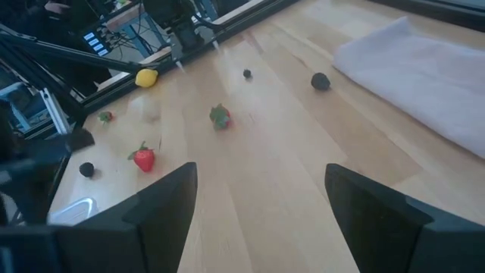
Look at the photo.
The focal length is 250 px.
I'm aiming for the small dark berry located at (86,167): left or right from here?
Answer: left
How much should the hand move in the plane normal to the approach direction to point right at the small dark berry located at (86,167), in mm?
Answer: 294 millimetres left and 155 millimetres down
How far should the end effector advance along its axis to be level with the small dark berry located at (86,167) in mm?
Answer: 303 millimetres
